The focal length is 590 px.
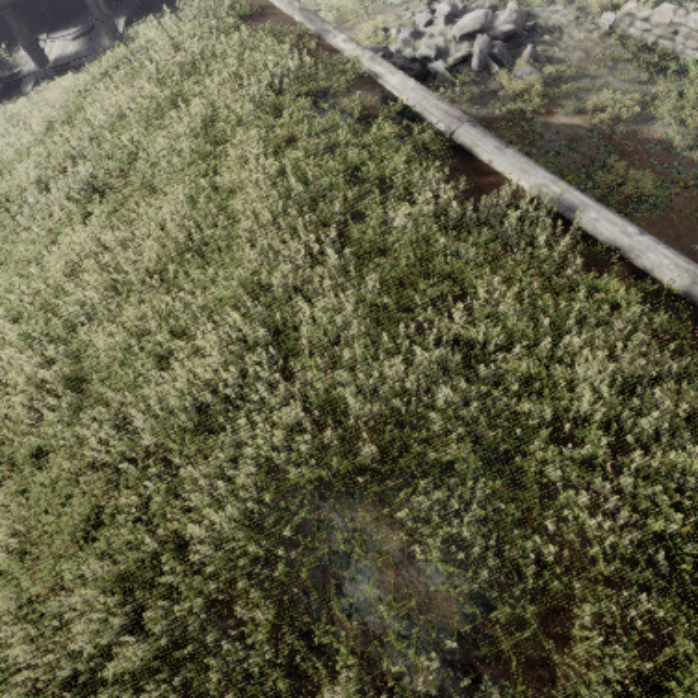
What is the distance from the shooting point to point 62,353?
4.10 metres

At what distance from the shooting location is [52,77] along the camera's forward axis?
15.0m

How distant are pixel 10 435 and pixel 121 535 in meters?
1.21

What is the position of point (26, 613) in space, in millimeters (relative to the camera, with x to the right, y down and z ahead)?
(-1844, 1484, 3448)

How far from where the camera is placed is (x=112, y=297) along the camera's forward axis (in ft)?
13.9

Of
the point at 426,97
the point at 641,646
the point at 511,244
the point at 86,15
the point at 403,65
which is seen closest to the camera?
the point at 641,646

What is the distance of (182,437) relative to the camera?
3577mm

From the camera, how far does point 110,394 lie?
3.74 metres

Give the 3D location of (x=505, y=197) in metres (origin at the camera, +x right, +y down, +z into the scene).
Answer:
(1.07, -1.06, 4.08)

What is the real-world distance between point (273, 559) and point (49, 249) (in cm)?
313

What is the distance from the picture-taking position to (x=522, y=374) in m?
3.48

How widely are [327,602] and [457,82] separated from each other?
8636 millimetres

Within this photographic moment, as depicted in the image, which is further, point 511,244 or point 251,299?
point 511,244

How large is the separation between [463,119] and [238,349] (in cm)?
279

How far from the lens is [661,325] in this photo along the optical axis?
3.64 m

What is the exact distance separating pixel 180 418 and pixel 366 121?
297cm

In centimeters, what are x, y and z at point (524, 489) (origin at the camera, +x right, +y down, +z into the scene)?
(88, 69, 324)

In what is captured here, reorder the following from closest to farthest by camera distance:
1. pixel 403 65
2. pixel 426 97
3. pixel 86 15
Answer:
pixel 426 97, pixel 403 65, pixel 86 15

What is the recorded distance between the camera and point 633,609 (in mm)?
2759

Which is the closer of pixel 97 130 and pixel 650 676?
pixel 650 676

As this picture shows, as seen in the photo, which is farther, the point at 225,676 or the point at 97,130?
the point at 97,130

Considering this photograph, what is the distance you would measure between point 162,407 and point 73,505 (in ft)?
2.60

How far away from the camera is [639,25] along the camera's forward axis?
985 cm
